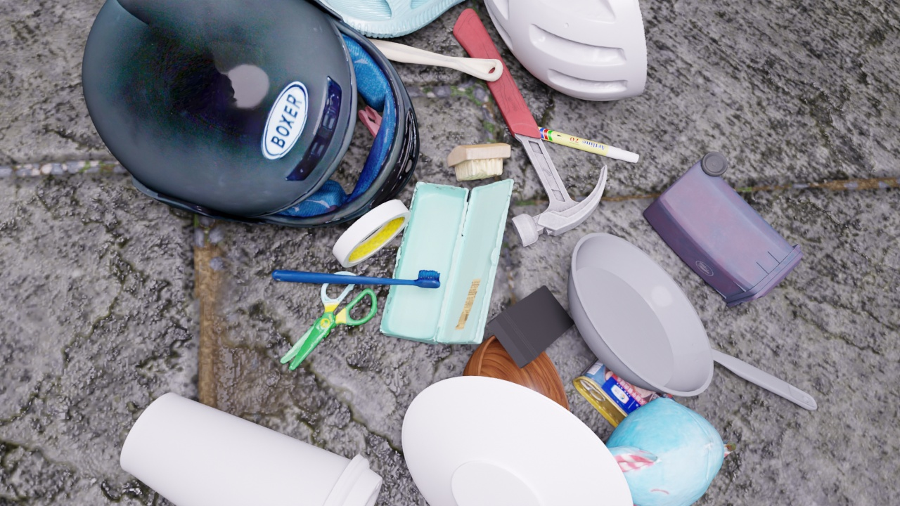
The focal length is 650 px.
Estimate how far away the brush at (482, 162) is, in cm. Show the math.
Edge pixels: (446, 159), (510, 155)
Physical size parallel to the image plane: about 7.3 cm
Size in the image = sqrt((510 - 446)^2 + (159 - 155)^2) = 64 px
Distance from the camera = focal length * physical size / size in the image = 650 * 7.3 / 64 = 74.1 cm
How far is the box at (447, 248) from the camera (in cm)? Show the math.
Edge pixels: (461, 187), (428, 343)
Physical size parallel to the image plane: about 17.5 cm
Size in the image = sqrt((461 - 428)^2 + (343 - 187)^2) = 159 px
Distance from the camera = focal length * physical size / size in the image = 650 * 17.5 / 159 = 71.5 cm
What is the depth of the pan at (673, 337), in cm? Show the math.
Edge pixels: (602, 233), (808, 409)
Physical size parallel to the image plane: about 30.1 cm
Size in the image = sqrt((808 - 602)^2 + (409 - 233)^2) = 271 px
Distance from the camera = focal length * physical size / size in the image = 650 * 30.1 / 271 = 72.2 cm
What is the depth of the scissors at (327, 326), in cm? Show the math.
Edge pixels: (280, 360), (376, 296)
Physical size parallel to the image plane: about 12.6 cm
Size in the image = sqrt((376 - 280)^2 + (360 - 296)^2) = 115 px
Distance from the camera = focal length * physical size / size in the image = 650 * 12.6 / 115 = 71.2 cm
